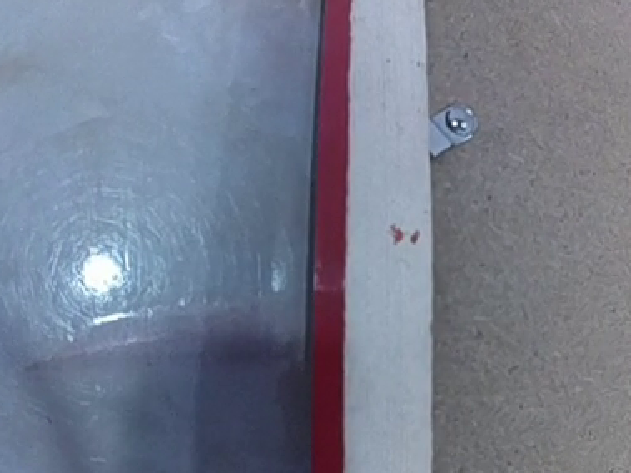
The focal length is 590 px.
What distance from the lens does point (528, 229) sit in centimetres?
13.4

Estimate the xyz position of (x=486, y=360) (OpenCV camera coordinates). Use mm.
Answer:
(38, 27, 124)

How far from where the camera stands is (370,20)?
109mm

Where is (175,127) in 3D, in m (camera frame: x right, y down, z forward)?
(-0.030, -0.023, 0.123)

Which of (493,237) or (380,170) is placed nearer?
(380,170)

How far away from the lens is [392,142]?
4.03 inches

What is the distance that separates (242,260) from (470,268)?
51 millimetres

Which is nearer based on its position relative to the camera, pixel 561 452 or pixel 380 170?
pixel 380 170

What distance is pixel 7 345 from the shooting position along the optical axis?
0.10m

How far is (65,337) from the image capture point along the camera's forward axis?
0.357 ft

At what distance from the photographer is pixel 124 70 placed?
0.399ft

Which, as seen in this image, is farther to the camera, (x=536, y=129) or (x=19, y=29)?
(x=536, y=129)

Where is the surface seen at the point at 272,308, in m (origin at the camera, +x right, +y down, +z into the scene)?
(-0.009, 0.015, 0.121)

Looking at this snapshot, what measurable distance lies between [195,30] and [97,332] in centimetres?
6.9

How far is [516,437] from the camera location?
120mm

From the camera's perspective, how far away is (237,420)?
115 millimetres

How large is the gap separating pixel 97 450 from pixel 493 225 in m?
0.10

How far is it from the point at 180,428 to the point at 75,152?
0.06m

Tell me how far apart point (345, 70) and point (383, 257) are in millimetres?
36

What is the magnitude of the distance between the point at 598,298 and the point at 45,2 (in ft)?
0.49

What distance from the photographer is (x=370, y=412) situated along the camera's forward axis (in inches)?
3.54
